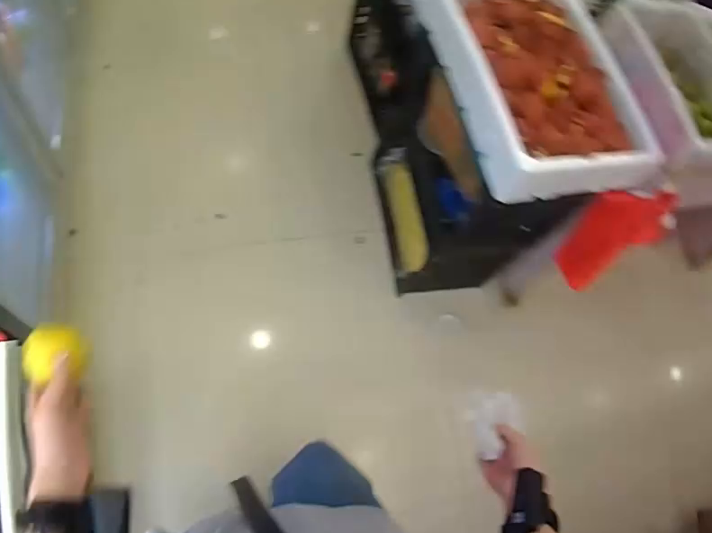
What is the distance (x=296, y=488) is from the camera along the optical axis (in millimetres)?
771

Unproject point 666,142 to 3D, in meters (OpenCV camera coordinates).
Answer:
(0.622, -0.224, 0.941)

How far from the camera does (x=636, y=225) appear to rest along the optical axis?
1.06m

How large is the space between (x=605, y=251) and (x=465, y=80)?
481mm

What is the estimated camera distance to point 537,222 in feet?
4.07

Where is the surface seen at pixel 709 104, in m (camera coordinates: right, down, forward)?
(0.819, -0.334, 1.015)

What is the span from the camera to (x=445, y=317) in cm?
159.8

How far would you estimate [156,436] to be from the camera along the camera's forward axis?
134.1 cm

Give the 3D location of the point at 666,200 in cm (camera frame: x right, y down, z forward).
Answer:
(65.7, -12.3, 101.4)

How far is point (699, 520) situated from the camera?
4.978 feet

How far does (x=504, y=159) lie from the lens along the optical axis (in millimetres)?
913

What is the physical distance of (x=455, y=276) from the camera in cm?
150.1

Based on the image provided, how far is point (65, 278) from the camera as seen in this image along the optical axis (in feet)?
4.39
